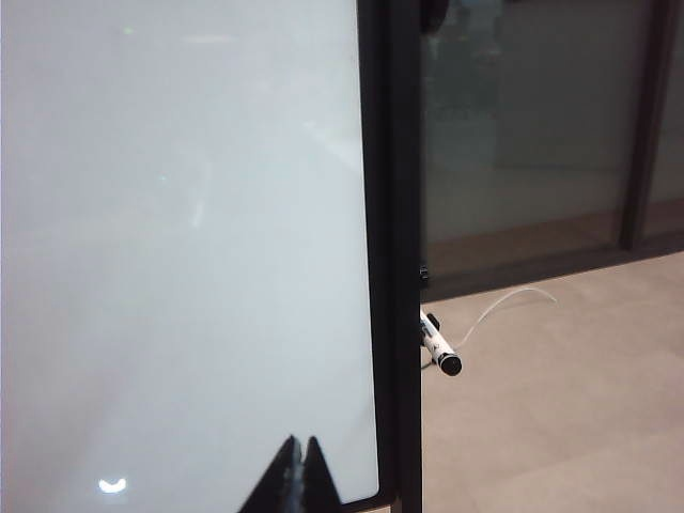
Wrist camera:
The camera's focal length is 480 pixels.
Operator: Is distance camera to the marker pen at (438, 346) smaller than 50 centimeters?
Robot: Yep.
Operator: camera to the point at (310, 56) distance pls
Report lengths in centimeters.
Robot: About 30.1 centimeters.
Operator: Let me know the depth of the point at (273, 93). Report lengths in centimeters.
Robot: About 30.4 centimeters.
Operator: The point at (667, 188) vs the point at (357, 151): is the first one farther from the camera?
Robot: Yep.
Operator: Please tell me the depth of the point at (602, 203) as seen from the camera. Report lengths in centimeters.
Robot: About 201.4 centimeters.
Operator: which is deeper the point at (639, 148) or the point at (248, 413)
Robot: The point at (639, 148).
